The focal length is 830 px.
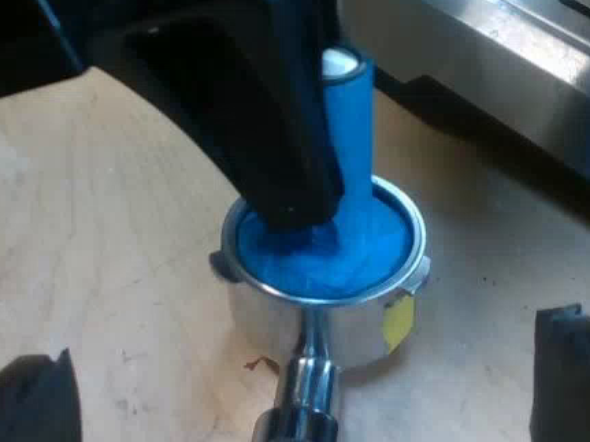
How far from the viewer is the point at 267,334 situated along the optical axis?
0.783ft

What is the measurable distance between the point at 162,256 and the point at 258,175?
0.098 metres

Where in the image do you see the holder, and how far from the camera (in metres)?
(321, 307), 0.223 metres

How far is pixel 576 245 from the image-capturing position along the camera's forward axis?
0.285 meters

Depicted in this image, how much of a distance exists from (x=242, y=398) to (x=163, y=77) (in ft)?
0.361

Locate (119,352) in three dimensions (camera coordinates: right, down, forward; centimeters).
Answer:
(-5.6, 4.2, 26.8)

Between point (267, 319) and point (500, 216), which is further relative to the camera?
point (500, 216)

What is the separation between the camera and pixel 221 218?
304 millimetres

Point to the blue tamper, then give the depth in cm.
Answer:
[352,122], 20.9 cm

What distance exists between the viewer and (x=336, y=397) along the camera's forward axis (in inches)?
9.11

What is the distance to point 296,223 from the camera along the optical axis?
0.712 feet

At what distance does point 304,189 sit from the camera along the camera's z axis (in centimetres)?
20.7

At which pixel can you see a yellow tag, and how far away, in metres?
(397, 322), 0.240 metres

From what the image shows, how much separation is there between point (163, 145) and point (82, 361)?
0.101 metres

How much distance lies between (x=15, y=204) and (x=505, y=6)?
192 millimetres

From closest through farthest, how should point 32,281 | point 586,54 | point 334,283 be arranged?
point 334,283 → point 586,54 → point 32,281

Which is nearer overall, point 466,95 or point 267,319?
point 267,319

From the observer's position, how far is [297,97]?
7.32 inches

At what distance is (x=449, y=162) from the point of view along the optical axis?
0.316 meters

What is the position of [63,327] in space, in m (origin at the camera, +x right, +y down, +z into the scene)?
(-0.076, 0.035, 0.276)
